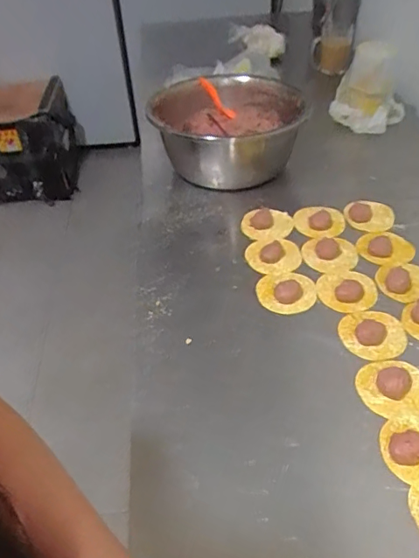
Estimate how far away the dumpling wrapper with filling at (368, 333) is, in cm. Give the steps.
Opposite edges: (338, 336), (407, 336)
Physical size: about 8.8 cm
Size in the image = 407 - 338 = 69 px
Focal length: about 500 px
Depth = focal length * physical size / size in the image = 500 * 8.8 / 69 = 63.8 cm
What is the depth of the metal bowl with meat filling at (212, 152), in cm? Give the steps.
Opposite edges: (145, 115), (307, 115)
Physical size: about 30.7 cm
Size in the image = 307 - 145 = 162 px
Depth = focal length * physical size / size in the image = 500 * 30.7 / 162 = 94.8 cm
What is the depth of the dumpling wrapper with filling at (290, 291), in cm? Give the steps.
Opposite edges: (255, 294), (316, 294)
Physical size: about 8.5 cm
Size in the image = 316 - 255 = 61 px
Depth = focal length * physical size / size in the image = 500 * 8.5 / 61 = 69.7 cm
